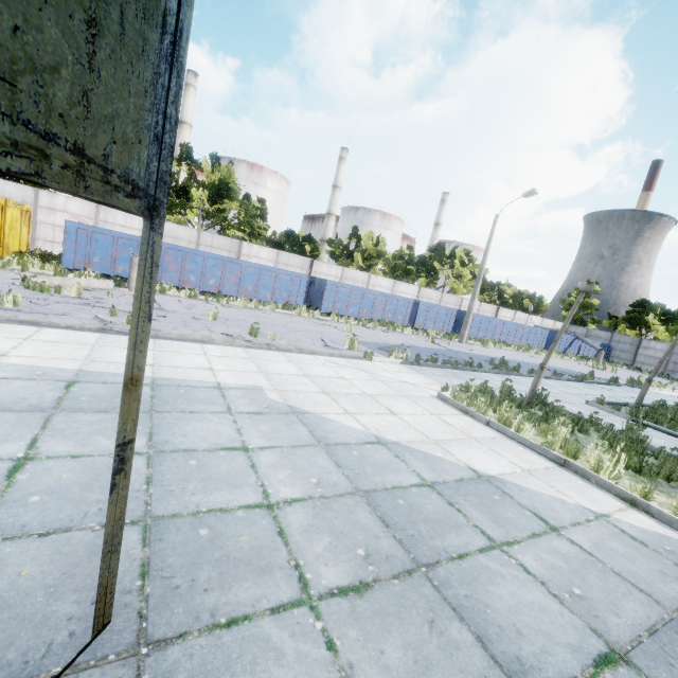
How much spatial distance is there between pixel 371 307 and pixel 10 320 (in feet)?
61.5

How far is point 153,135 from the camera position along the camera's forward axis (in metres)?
1.31

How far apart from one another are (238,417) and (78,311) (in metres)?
6.86

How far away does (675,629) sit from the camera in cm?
274

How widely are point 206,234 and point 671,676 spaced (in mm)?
26158

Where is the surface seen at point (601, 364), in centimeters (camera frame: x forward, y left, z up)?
(3341, -2584, -256)

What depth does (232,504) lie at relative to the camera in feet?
9.96

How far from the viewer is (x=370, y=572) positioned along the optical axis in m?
2.63

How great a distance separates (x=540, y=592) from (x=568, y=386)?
47.3 feet

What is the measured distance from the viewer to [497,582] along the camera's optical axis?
2.82 m

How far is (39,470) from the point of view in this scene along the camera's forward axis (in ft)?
9.61

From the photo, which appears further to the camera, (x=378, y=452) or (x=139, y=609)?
(x=378, y=452)

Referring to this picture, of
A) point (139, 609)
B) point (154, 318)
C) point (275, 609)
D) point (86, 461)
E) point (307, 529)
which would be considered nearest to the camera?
point (139, 609)

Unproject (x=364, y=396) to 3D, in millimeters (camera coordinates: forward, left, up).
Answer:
(6996, -536, -1192)

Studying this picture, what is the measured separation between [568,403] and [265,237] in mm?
28578

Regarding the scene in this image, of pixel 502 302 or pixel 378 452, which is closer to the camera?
pixel 378 452

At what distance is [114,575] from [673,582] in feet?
15.9

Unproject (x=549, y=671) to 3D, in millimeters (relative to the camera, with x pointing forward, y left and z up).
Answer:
(2178, -1351, -2133)

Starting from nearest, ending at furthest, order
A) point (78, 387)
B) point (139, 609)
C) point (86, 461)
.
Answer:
point (139, 609) < point (86, 461) < point (78, 387)

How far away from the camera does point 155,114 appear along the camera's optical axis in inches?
51.1

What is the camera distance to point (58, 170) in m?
1.02

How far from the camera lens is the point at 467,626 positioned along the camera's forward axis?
236 cm
